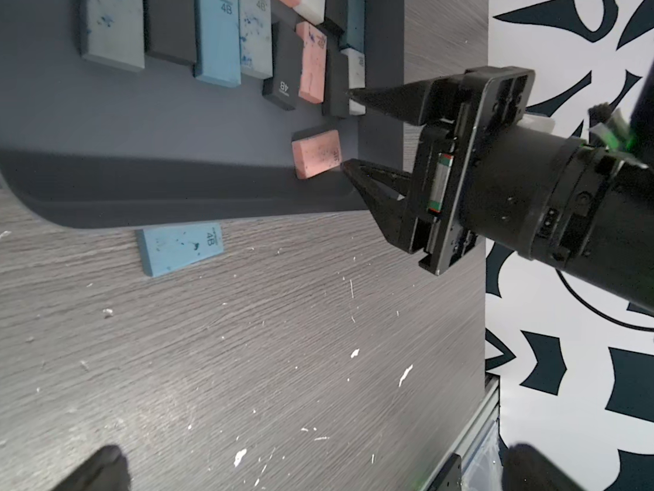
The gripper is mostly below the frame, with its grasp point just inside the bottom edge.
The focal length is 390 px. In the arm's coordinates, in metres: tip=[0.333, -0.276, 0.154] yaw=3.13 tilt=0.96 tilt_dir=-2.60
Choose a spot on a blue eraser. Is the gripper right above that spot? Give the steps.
Blue eraser: at (171, 247)
Going straight down, the gripper lands at: (81, 361)
Offset right in the picture ~ 0.039 m
Offset up in the picture ~ 0.048 m
Picture right, in the arm's axes = (cos(yaw), sin(yaw)) = (cos(3.13), sin(3.13)) = (-1.000, 0.012)
Picture up, in the arm's axes = (-sin(yaw), cos(yaw)) = (-0.012, -1.000)
Move = offset right * picture right + offset up * picture up = 0.039 * (-1.000, 0.012) + 0.048 * (-0.012, -1.000) = (-0.040, -0.048) m
Goal = tip + move = (0.333, -0.276) + (-0.040, -0.048) = (0.293, -0.324) m
Length of the move = sqrt((-0.040)**2 + (-0.048)**2) = 0.062 m
Lined up (within 0.02 m)? 0.062 >= 0.02, so no
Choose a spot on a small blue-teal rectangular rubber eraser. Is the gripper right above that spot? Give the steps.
Small blue-teal rectangular rubber eraser: at (217, 6)
Going straight down, the gripper lands at: (81, 361)
Offset right in the picture ~ 0.063 m
Offset up in the picture ~ 0.171 m
Picture right, in the arm's axes = (cos(yaw), sin(yaw)) = (cos(3.13), sin(3.13)) = (-1.000, 0.012)
Picture up, in the arm's axes = (-sin(yaw), cos(yaw)) = (-0.012, -1.000)
Move = offset right * picture right + offset up * picture up = 0.063 * (-1.000, 0.012) + 0.171 * (-0.012, -1.000) = (-0.065, -0.170) m
Goal = tip + move = (0.333, -0.276) + (-0.065, -0.170) = (0.268, -0.446) m
Length of the move = sqrt((-0.065)**2 + (-0.170)**2) = 0.182 m
Lined up (within 0.02 m)? 0.182 >= 0.02, so no
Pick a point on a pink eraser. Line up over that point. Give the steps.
Pink eraser: at (319, 150)
Going straight down, the gripper lands at: (81, 361)
Offset right in the picture ~ 0.156 m
Offset up in the picture ~ 0.113 m
Picture right, in the arm's axes = (cos(yaw), sin(yaw)) = (cos(3.13), sin(3.13)) = (-1.000, 0.012)
Picture up, in the arm's axes = (-sin(yaw), cos(yaw)) = (-0.012, -1.000)
Move = offset right * picture right + offset up * picture up = 0.156 * (-1.000, 0.012) + 0.113 * (-0.012, -1.000) = (-0.157, -0.111) m
Goal = tip + move = (0.333, -0.276) + (-0.157, -0.111) = (0.176, -0.387) m
Length of the move = sqrt((-0.157)**2 + (-0.111)**2) = 0.192 m
Lined up already (within 0.02 m)? 0.192 >= 0.02, so no
